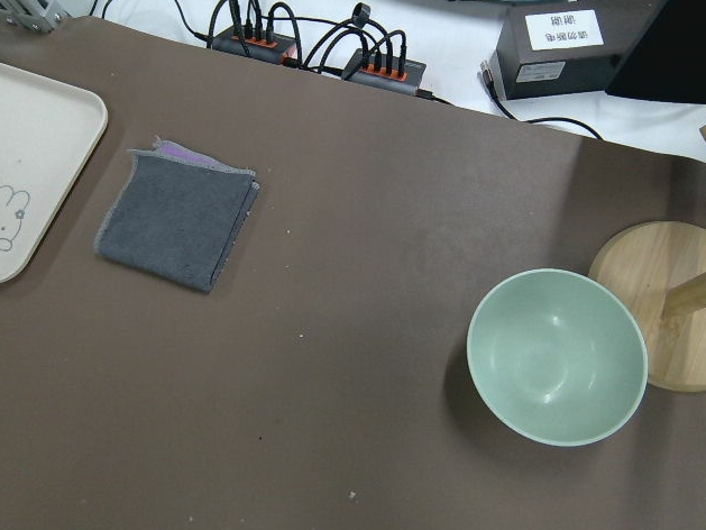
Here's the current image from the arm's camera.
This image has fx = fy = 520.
<question>between the spot at 659,134 and the spot at 497,158 which is further from camera</question>
<answer>It's the spot at 659,134.</answer>
<question>distance from camera to the spot at 520,513?</question>
<answer>16.2 inches from the camera.</answer>
<question>Quick check: how far is the spot at 497,158 from the spot at 635,211?</question>
<answer>Around 5.4 inches.</answer>
<question>What depth would a depth sensor at the camera report for the spot at 625,146?</question>
<answer>I'd say 19.8 inches.</answer>
<question>Depth reading at the spot at 635,211?</question>
<answer>Somewhere near 19.0 inches.</answer>
<question>The spot at 166,302 is how far from the camera?</question>
<answer>Maybe 19.0 inches.</answer>
<question>Find the distance between the spot at 445,209 and the camera.</question>
<answer>Roughly 19.5 inches.</answer>
<question>Straight-line distance, the spot at 625,146 to the spot at 520,513?</question>
<answer>The distance is about 13.9 inches.</answer>
